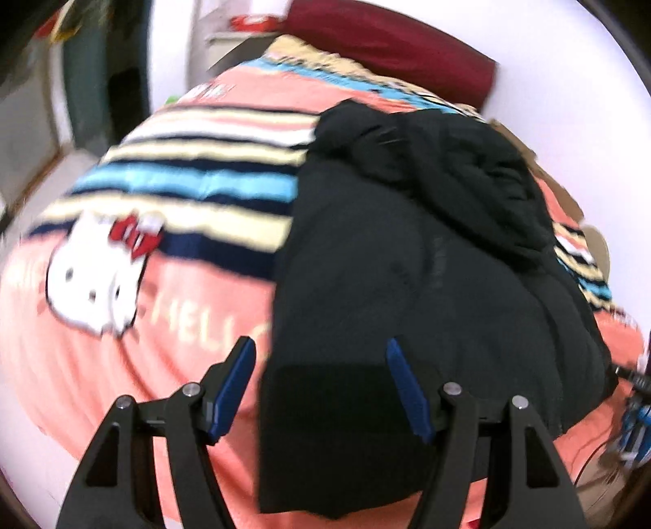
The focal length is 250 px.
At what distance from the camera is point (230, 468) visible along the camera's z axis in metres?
0.113

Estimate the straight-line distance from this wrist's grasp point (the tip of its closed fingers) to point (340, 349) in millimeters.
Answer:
18

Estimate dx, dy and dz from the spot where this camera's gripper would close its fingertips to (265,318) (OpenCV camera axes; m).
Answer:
(-0.040, -0.004, 0.040)

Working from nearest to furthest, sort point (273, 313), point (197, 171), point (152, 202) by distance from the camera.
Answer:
point (273, 313) → point (152, 202) → point (197, 171)

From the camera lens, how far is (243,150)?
0.330 meters

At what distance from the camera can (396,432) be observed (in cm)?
11.2

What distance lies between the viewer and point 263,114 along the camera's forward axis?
430mm

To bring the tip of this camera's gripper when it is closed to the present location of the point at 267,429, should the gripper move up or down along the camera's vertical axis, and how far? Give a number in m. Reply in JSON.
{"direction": "down", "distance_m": 0.054}

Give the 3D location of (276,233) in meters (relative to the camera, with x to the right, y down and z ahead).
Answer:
(-0.042, -0.037, 0.224)

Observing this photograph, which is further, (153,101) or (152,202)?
(153,101)

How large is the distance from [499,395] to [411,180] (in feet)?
0.821

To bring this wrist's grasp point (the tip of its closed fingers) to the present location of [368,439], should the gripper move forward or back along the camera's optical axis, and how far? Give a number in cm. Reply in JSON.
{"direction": "back", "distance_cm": 2.0}

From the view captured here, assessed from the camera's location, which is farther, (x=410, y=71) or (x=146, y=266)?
(x=410, y=71)

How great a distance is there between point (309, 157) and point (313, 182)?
7.1 cm

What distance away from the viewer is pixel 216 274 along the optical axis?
0.184 m

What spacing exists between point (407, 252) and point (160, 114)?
0.605 metres

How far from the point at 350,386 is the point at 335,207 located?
0.504ft

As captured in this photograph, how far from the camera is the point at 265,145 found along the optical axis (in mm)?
351

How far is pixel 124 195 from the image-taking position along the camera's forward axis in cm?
22.8

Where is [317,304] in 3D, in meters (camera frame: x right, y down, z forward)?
(-0.003, 0.020, 0.159)

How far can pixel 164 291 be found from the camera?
0.560 ft

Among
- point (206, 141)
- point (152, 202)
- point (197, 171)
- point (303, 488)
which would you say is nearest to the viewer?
point (303, 488)

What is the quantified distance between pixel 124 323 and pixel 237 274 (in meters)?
0.107

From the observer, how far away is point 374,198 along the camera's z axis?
0.801ft

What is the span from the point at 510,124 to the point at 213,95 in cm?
164.2

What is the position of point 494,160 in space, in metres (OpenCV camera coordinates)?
(0.212, -0.140, 0.231)

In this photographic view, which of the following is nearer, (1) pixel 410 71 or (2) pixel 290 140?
(2) pixel 290 140
